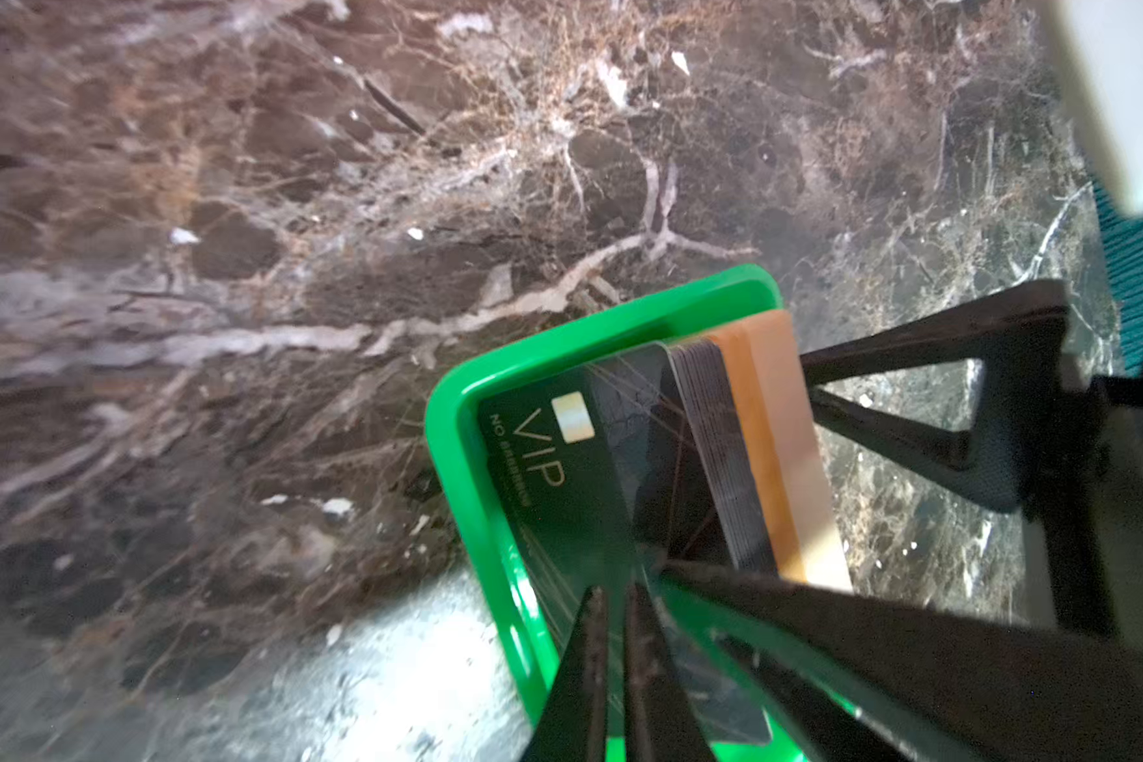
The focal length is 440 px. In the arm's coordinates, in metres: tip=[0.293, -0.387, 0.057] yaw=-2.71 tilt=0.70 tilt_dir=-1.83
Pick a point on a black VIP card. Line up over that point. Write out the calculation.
Black VIP card: pixel (541, 481)
Going straight down, the gripper lands at: (562, 567)
Gap right in the picture ≈ -0.005 m
Gap up in the picture ≈ 0.022 m
Picture right, in the arm's axes = (cos(yaw), sin(yaw)) = (cos(-2.71), sin(-2.71)) = (-0.908, -0.418)
Picture up, in the arm's axes = (-sin(yaw), cos(yaw)) = (0.418, -0.908)
Move = gap right × picture right + gap up × picture up = -0.005 × (-0.908, -0.418) + 0.022 × (0.418, -0.908) = (0.014, -0.018) m
Target = tip + move = (0.293, -0.387) + (0.014, -0.018) = (0.307, -0.405) m
Distance to move = √(0.014² + (-0.018)²) = 0.023 m
Lined up already (within 0.02 m)? 0.023 ≥ 0.02, so no
